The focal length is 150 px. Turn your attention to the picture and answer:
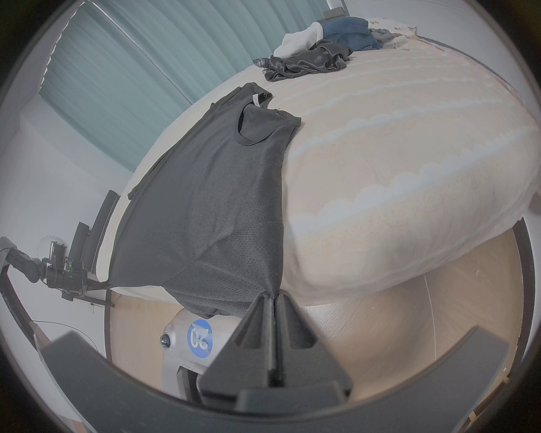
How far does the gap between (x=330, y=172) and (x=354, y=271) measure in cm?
8.0

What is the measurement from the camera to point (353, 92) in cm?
15.2

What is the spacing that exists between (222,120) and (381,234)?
1.188 feet

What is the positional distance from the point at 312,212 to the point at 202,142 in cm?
30.0

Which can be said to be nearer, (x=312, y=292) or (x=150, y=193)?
(x=312, y=292)

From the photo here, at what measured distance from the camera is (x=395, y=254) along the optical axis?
0.285 feet

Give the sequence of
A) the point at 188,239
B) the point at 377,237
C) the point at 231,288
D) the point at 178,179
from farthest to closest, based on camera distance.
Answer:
the point at 178,179 > the point at 188,239 > the point at 231,288 > the point at 377,237

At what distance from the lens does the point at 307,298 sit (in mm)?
126

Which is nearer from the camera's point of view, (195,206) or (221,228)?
(221,228)

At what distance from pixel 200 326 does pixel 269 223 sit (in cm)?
35.1

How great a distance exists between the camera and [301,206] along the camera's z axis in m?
0.114

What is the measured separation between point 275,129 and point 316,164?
88 millimetres

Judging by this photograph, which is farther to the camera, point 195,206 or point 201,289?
point 195,206

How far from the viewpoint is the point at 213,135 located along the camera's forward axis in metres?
0.274

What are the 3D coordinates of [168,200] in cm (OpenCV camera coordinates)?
(-19.1, -2.9, 23.8)

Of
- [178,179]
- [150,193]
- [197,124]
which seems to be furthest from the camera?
[197,124]

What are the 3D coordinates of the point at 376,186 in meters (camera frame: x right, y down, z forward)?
(0.078, -0.022, 0.091)

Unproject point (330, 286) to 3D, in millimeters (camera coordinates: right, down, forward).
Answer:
(50, 58, 109)

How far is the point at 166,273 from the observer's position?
16.2 centimetres

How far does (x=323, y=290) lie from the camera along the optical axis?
113 mm

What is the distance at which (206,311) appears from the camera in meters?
0.150

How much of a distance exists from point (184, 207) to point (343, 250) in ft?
0.693

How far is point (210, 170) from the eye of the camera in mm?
208
